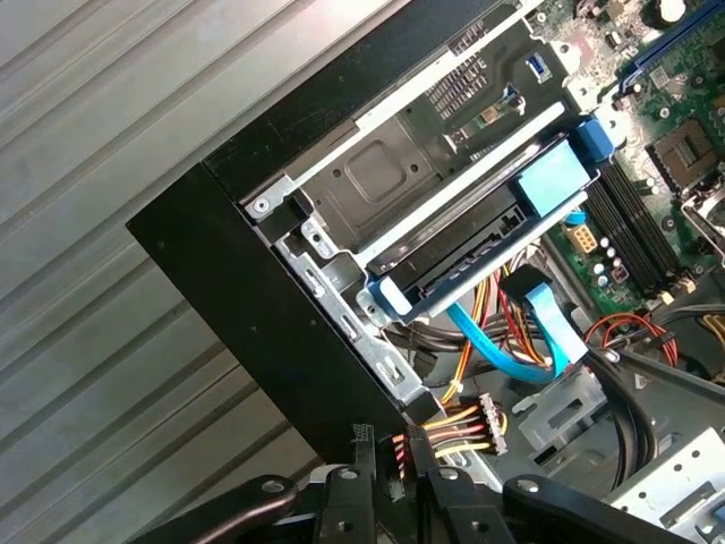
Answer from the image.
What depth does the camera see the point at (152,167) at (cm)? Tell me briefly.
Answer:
From the viewpoint of this photo, the point at (152,167) is 32.4 centimetres away.
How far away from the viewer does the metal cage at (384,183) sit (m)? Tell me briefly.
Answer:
Looking through the camera, the metal cage at (384,183) is about 0.336 metres away.
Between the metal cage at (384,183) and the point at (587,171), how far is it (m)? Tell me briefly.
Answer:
Going straight from the point at (587,171) to the metal cage at (384,183) covers 0.167 metres.
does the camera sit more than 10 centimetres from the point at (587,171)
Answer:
Yes
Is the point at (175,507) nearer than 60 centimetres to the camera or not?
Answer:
Yes
